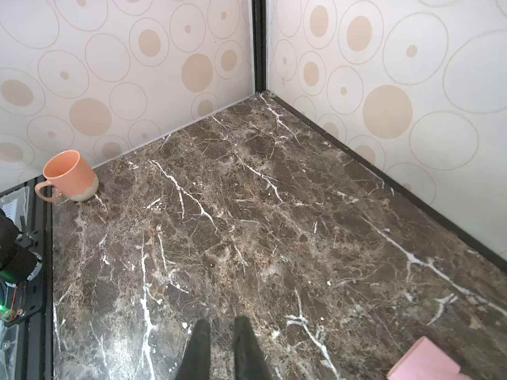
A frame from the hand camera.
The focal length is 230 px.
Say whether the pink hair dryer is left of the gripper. No
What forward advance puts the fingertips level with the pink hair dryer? Something like 3.8 inches.
